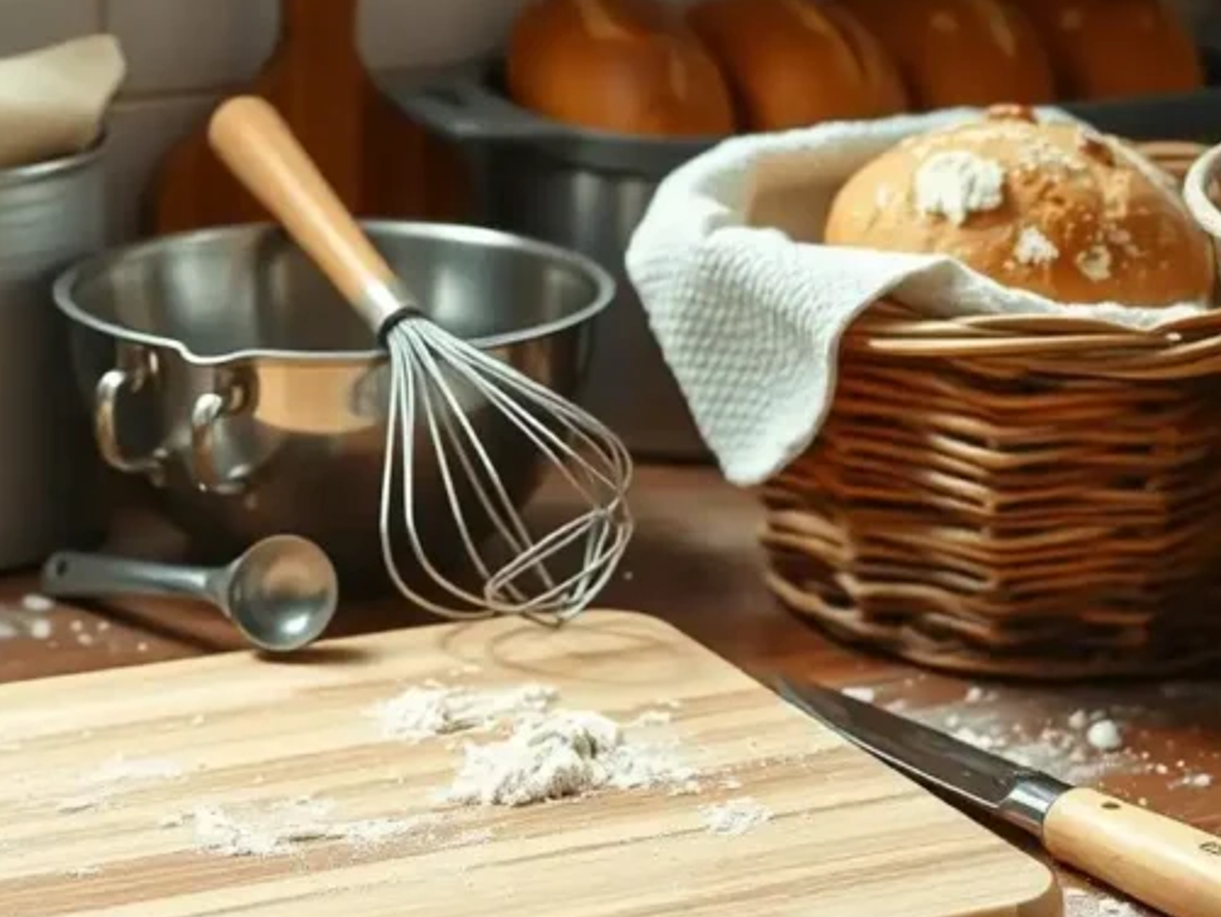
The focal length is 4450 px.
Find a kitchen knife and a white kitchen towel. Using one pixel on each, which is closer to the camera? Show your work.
Kitchen knife: at (1139, 847), depth: about 143.7 cm
White kitchen towel: at (791, 285), depth: about 158.5 cm
Comparison: 143.7 < 158.5
Closer: kitchen knife
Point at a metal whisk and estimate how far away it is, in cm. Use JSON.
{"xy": [448, 414], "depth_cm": 162.5}
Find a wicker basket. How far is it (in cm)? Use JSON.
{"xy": [1034, 492], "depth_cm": 157.8}
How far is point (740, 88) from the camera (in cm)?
184.6
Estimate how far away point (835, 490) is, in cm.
162.4
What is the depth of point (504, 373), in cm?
161.3
